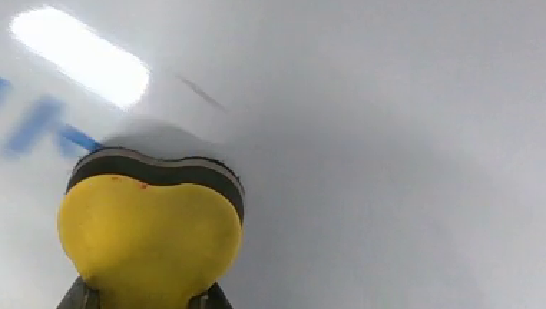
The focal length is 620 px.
Question: Please verify whether the lens is less than 0.06 metres from the spot at [10, 59].
Answer: No.

Question: Checking: how far is the yellow eraser at [151, 241] from my camera right now?
Answer: I'd say 0.121 metres.

Question: 0.06 metres — is the spot at [139, 0] closer than that to the camera?
Answer: No.

Question: Judging from the image, how far is the yellow eraser at [151, 241] from the spot at [17, 256]?
Answer: Estimated: 0.048 metres.

Question: Please tell me the depth of the spot at [166, 80] as seen from the camera.
Answer: About 0.130 metres from the camera.

Question: how far between the spot at [374, 156] and the spot at [10, 59]
Answer: Roughly 0.080 metres in a straight line.

Question: The spot at [389, 129] — depth?
Answer: Looks like 0.134 metres.

